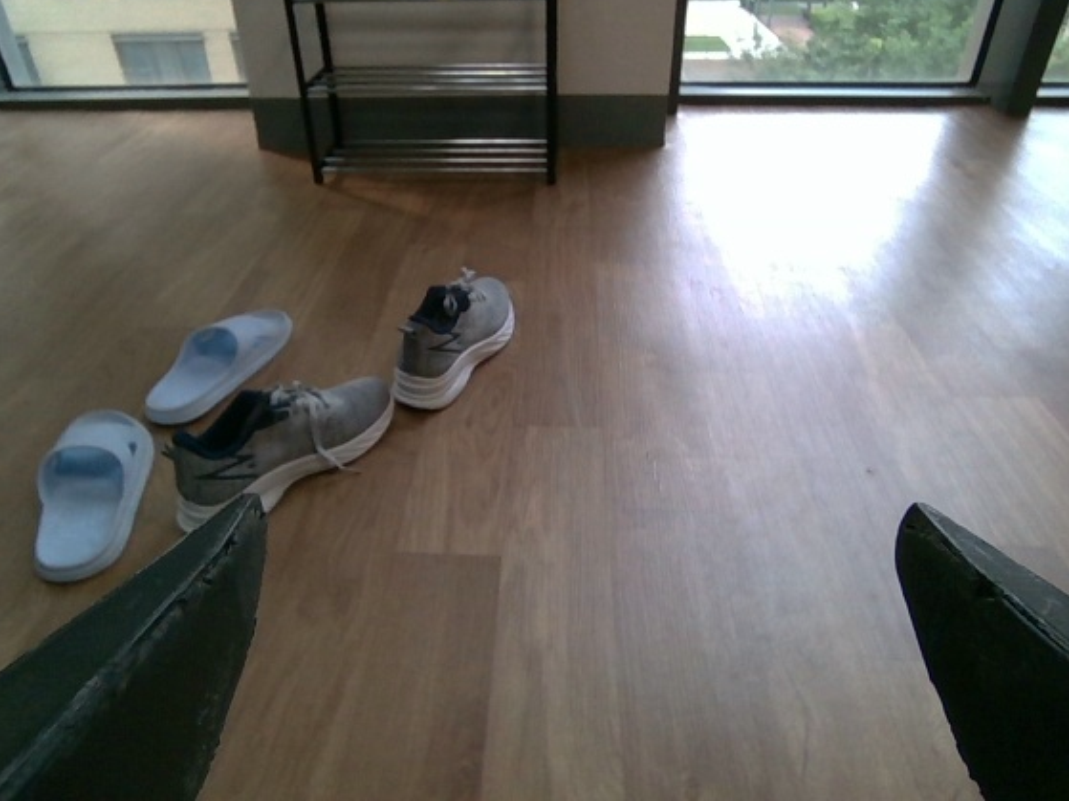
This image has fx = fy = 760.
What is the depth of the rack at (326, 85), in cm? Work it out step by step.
Actual span ~ 55.9 cm
Edge pixels: (289, 33), (555, 33)
Apparent span = 555 - 289 = 266 px
Depth = focal length * actual span / apparent span = 760 * 55.9 / 266 = 159.7 cm
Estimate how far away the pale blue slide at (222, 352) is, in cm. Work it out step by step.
Actual span ~ 21.3 cm
Edge pixels: (148, 414), (275, 310)
Apparent span = sqrt((275 - 148)**2 + (414 - 310)**2) = 164 px
Depth = focal length * actual span / apparent span = 760 * 21.3 / 164 = 98.7 cm
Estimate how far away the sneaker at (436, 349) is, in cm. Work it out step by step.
Actual span ~ 19.9 cm
Edge pixels: (395, 394), (499, 282)
Apparent span = sqrt((499 - 395)**2 + (394 - 282)**2) = 153 px
Depth = focal length * actual span / apparent span = 760 * 19.9 / 153 = 98.8 cm
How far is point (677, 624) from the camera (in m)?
0.673
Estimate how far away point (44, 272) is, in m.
1.261
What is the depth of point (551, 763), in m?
0.574
